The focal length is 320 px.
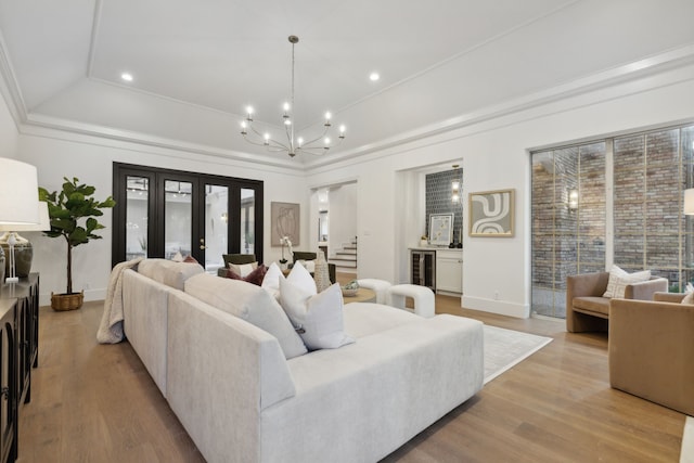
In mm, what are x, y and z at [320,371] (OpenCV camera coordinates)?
(-111, 586, 1343)

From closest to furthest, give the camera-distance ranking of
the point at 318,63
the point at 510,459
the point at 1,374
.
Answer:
the point at 1,374 → the point at 510,459 → the point at 318,63

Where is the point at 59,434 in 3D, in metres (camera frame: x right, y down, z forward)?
(-1.60, 1.13, 1.78)

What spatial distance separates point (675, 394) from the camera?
2049 mm

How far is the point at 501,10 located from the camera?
331 centimetres

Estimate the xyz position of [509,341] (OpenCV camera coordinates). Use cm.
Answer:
(171, 116, 338)

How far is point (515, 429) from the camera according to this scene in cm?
184

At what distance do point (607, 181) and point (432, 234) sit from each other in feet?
11.4

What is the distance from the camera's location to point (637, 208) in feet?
12.1

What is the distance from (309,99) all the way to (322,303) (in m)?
4.75

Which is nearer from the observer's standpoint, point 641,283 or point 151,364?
point 151,364

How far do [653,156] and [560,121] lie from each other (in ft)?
3.38

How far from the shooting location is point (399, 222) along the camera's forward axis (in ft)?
20.6

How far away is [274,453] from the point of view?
1.11m

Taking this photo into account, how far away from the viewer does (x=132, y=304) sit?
277 centimetres

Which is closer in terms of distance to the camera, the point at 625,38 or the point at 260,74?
the point at 625,38

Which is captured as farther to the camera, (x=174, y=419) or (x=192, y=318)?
(x=174, y=419)

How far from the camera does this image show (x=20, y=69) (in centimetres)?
370

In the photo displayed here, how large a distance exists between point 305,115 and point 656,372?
5.87m

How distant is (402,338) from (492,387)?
3.70ft

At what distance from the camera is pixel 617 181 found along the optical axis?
12.6 feet

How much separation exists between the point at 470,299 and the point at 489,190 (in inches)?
66.3

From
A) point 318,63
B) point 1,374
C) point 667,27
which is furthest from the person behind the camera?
point 318,63
